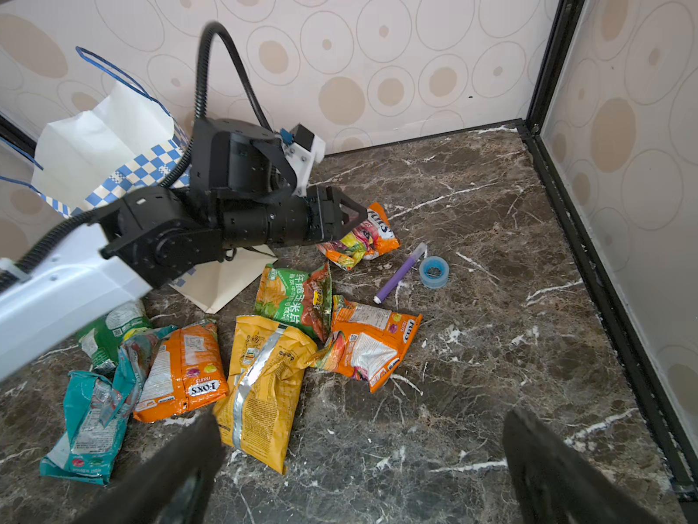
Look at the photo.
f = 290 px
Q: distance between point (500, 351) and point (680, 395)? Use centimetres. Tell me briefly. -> The segment joining point (500, 351) and point (680, 395) has a length of 22.7 centimetres.
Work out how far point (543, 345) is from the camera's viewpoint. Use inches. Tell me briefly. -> The camera sees point (543, 345) at a depth of 16.0 inches.
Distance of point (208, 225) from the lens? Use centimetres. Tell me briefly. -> Relative to the camera, point (208, 225) sits at a depth of 28.7 centimetres.
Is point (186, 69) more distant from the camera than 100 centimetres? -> No
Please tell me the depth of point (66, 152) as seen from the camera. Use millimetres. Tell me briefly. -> In this image, the depth of point (66, 152) is roughly 503 millimetres.
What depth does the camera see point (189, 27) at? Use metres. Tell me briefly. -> In camera coordinates, point (189, 27) has a depth of 0.561 metres.
